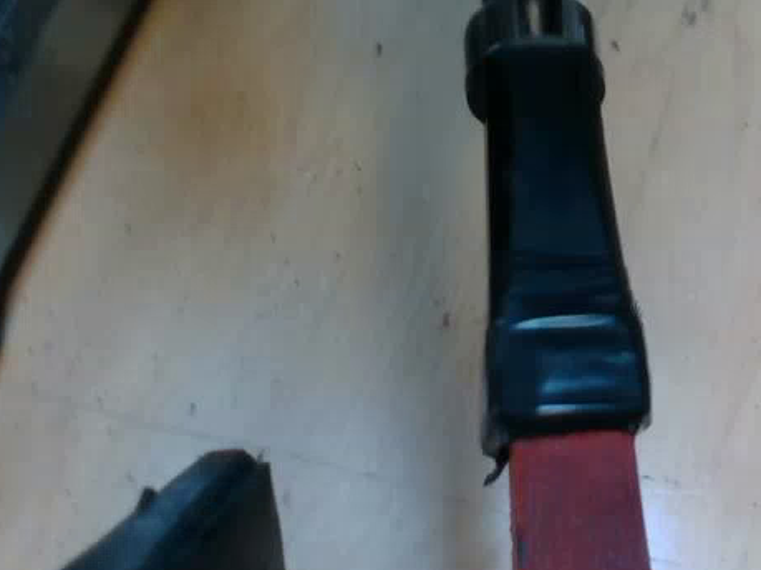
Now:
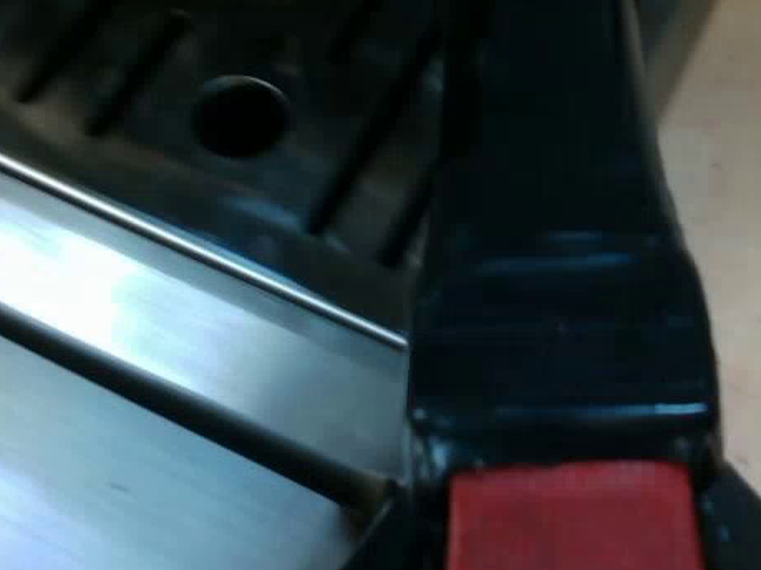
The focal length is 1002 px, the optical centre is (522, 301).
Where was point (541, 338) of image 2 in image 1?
moved
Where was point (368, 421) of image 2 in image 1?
out of view
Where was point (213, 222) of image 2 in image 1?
out of view
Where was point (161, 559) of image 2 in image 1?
out of view
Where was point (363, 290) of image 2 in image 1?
out of view
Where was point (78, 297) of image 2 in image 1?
out of view
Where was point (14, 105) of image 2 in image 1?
out of view
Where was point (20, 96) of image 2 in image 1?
out of view
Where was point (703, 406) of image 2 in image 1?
on the gripper
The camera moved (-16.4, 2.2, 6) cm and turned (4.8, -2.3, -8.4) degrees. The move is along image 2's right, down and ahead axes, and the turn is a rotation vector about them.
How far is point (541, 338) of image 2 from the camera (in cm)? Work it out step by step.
Same point in image 1: it moved, so can't triangulate
Depth ≈ 8.7 cm
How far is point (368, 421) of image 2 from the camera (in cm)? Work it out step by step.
Same point in image 1: out of view, so can't triangulate
Depth ≈ 17.9 cm
